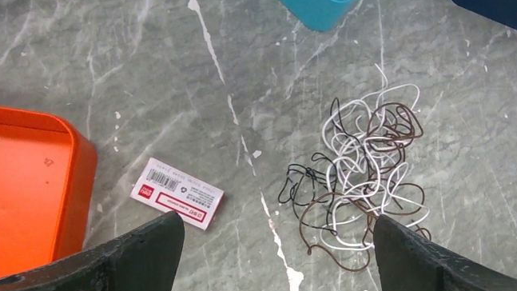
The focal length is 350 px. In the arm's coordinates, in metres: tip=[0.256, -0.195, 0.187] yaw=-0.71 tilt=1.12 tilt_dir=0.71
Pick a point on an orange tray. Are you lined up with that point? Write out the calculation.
Orange tray: at (25, 158)
Going straight down, the gripper lands at: (225, 234)
Gap right in the image ≈ -0.165 m
Gap up in the image ≈ 0.056 m
Image right, in the arm's axes = (cos(yaw), sin(yaw)) = (cos(-0.71), sin(-0.71)) = (0.758, -0.652)
Image up, in the arm's axes = (-sin(yaw), cos(yaw)) = (0.652, 0.758)
Move = gap right × image right + gap up × image up = -0.165 × (0.758, -0.652) + 0.056 × (0.652, 0.758) = (-0.089, 0.150) m
Goal = tip + move = (0.256, -0.195) + (-0.089, 0.150) = (0.167, -0.045) m
Length of the move = √((-0.089)² + 0.150²) = 0.174 m
Lined up (within 0.02 m)? 0.174 ≥ 0.02, so no
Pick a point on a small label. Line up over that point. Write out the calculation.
Small label: at (169, 190)
Going straight down, the gripper lands at: (225, 234)
Gap right in the image ≈ -0.052 m
Gap up in the image ≈ 0.034 m
Image right, in the arm's axes = (cos(yaw), sin(yaw)) = (cos(-0.71), sin(-0.71)) = (0.758, -0.652)
Image up, in the arm's axes = (-sin(yaw), cos(yaw)) = (0.652, 0.758)
Move = gap right × image right + gap up × image up = -0.052 × (0.758, -0.652) + 0.034 × (0.652, 0.758) = (-0.017, 0.060) m
Goal = tip + move = (0.256, -0.195) + (-0.017, 0.060) = (0.239, -0.135) m
Length of the move = √((-0.017)² + 0.060²) = 0.062 m
Lined up to begin with (within 0.02 m)? 0.062 ≥ 0.02, so no
